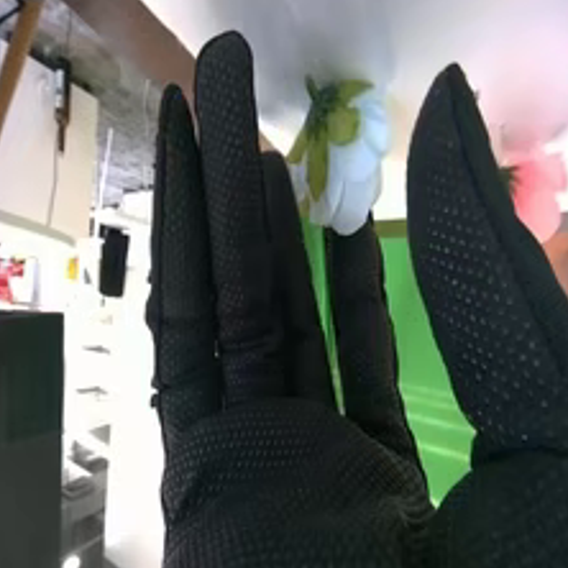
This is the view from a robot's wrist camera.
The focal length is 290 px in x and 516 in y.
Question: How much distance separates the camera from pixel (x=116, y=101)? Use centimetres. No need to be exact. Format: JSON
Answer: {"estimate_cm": 213}

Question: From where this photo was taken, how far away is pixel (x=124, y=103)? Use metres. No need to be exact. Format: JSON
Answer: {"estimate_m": 2.17}

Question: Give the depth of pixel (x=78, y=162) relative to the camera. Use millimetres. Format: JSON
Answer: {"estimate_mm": 1933}

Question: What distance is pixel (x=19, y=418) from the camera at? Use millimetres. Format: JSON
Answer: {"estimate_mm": 625}

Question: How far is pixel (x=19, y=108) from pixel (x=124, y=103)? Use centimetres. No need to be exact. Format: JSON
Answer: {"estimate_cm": 63}

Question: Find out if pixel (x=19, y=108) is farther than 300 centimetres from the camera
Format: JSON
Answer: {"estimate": false}

